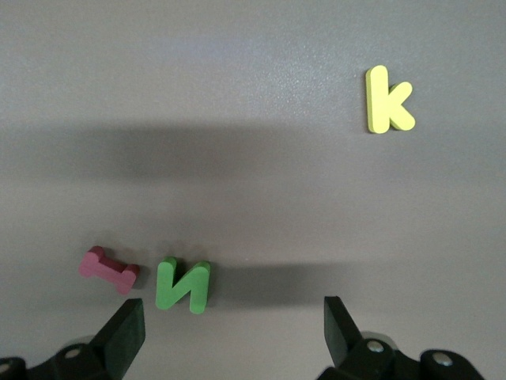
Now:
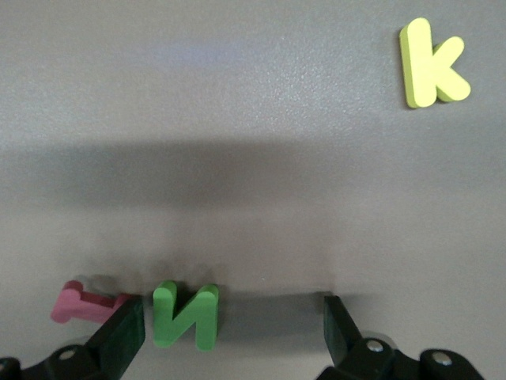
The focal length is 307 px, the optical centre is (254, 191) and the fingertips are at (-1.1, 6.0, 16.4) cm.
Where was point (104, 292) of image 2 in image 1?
[118, 257]
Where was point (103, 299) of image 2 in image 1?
[117, 265]
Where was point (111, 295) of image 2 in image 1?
[123, 262]
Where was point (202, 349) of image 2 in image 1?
[195, 312]
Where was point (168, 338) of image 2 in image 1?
[168, 302]
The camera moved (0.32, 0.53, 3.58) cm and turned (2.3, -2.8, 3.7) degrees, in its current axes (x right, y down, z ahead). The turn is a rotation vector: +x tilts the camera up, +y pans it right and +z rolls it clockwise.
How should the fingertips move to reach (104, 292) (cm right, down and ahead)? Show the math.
Match in image 1: (118, 257)
Lens distortion: small
With the camera's turn undone = (118, 257) rotated by (-2.3, 2.8, -3.7) degrees = (139, 277)
Disparity in x = 139 − 104 = 35 px
Pixels from centre = 139 − 254 = -115 px
Depth = (focal length × move right − pixels from centre × move ahead) / disparity = (307 × 0.32 − (-115) × 3.58) / 35 = (98.24 − (-411.7)) / 35 = 509.94 / 35 = 14.6 cm
Right of the camera = (x − centre x) × depth / focal length = (104 − 254) × 14.6 / 307 = -7.1 cm
Down from the camera = (y − centre y) × depth / focal length = (292 − 191) × 14.6 / 307 = 4.8 cm
Offset = (right, down, depth) − fingertips = (-7.1, 4.8, 14.6) − (-1.1, 6.0, 16.4) = (-6.0, -1.2, -1.8) cm
If I closed now, would that point be between the fingertips? no
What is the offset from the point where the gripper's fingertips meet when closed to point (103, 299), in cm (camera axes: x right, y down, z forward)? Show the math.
Match in image 1: (117, 265)
Lens distortion: small
With the camera's turn undone = (117, 265) rotated by (-2.3, 2.8, -3.7) degrees = (139, 285)
Disparity in x = 139 − 103 = 36 px
Pixels from centre = 139 − 254 = -115 px
Depth = (focal length × move right − pixels from centre × move ahead) / disparity = (307 × 0.32 − (-115) × 3.58) / 36 = (98.24 − (-411.7)) / 36 = 509.94 / 36 = 14.2 cm
Right of the camera = (x − centre x) × depth / focal length = (103 − 254) × 14.2 / 307 = -7.0 cm
Down from the camera = (y − centre y) × depth / focal length = (299 − 191) × 14.2 / 307 = 5.0 cm
Offset = (right, down, depth) − fingertips = (-7.0, 5.0, 14.2) − (-1.1, 6.0, 16.4) = (-5.9, -1.0, -2.2) cm
If I closed now, would that point be between the fingertips? no
